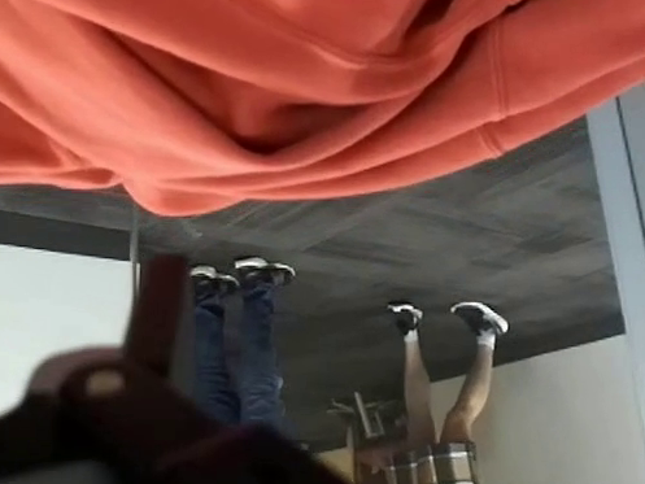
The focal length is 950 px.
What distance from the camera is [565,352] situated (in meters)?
4.55

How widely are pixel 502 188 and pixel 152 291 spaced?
296.6 centimetres

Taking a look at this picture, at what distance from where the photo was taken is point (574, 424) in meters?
4.43

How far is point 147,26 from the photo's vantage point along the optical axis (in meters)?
0.37

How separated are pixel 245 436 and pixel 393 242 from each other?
11.096 ft

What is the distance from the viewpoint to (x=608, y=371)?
435.9 centimetres

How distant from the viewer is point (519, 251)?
3.61 m

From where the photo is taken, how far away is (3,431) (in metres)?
0.11

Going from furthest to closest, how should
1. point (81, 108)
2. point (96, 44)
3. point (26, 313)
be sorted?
point (26, 313) → point (81, 108) → point (96, 44)

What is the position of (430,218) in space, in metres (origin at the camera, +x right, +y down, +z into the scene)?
(0.362, -0.082, 3.264)

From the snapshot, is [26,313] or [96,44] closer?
[96,44]

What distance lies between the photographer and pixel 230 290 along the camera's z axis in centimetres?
390.1

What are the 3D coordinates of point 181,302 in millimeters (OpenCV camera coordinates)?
(-21, 9, 139)

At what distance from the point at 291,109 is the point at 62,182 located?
0.475 feet

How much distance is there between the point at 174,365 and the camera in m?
0.13

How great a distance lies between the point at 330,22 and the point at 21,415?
0.29m

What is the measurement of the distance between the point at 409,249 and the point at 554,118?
3.12 meters

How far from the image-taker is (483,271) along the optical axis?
3830 mm

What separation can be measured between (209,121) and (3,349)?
8.659ft

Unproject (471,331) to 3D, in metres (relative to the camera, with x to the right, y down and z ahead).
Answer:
(0.688, 0.413, 4.518)

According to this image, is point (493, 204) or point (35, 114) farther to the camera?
point (493, 204)

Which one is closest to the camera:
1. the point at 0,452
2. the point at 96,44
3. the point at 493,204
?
the point at 0,452
